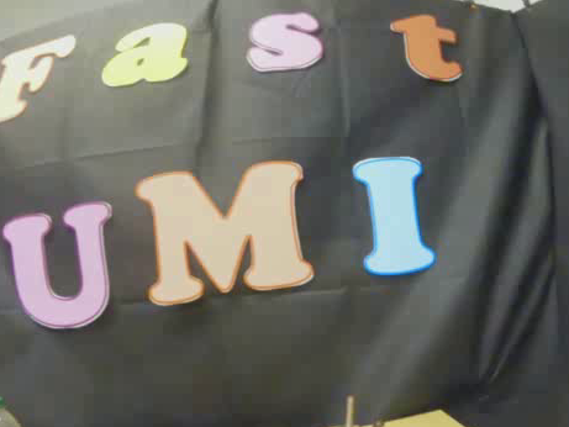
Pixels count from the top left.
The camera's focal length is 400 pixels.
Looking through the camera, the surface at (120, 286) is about 85.2 cm away.
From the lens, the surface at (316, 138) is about 93.6 cm away.
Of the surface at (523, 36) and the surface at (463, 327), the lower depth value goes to the surface at (463, 327).
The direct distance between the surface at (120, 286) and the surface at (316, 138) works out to 58.4 cm.
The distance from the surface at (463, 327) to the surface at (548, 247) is 32.9 cm.
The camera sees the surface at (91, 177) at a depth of 89.9 cm.
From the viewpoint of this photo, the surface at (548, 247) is 84.7 cm away.
